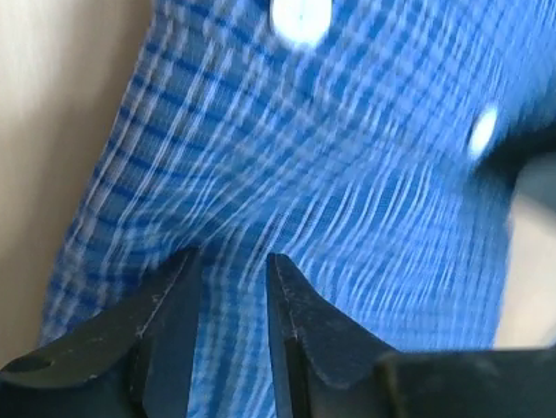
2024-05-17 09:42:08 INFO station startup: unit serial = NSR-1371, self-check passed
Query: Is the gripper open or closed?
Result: Open
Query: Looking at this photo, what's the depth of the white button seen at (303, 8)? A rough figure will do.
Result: about 0.12 meters
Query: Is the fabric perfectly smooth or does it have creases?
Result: The fabric has creases and soft folds in it.
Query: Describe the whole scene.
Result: A piece of blue and white patterned fabric lies on a pale beige surface, with a couple of white, roundish spots near its upper part. Black gripper fingers reach in from the bottom edge, and a blurry dark shape comes in from the right. The picture is rather blurry overall.
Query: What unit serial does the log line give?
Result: NSR-1371
